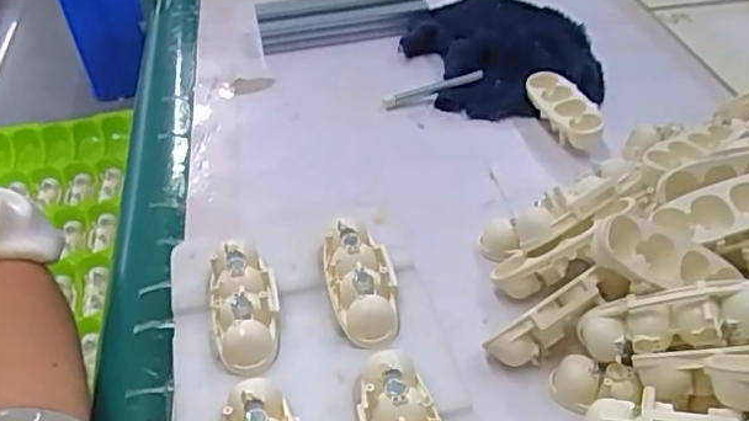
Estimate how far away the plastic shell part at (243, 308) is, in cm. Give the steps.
Endpoints: (235, 239), (253, 375)
True span ≈ 5.2 cm
Span in pixels = √((253 − 235)² + (375 − 239)²) = 137 px
Focal length ≈ 700 px
Depth = focal length × true span / span in pixels = 700 × 5.2 / 137 = 26.6 cm
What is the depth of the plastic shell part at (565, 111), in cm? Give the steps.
Endpoints: (535, 72), (594, 147)
True span ≈ 5.2 cm
Span in pixels = √((594 − 535)² + (147 − 72)²) = 95 px
Depth = focal length × true span / span in pixels = 700 × 5.2 / 95 = 38.3 cm
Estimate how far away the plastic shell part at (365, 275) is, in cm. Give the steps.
Endpoints: (345, 218), (376, 346)
True span ≈ 5.2 cm
Span in pixels = √((376 − 345)² + (346 − 218)²) = 132 px
Depth = focal length × true span / span in pixels = 700 × 5.2 / 132 = 27.6 cm
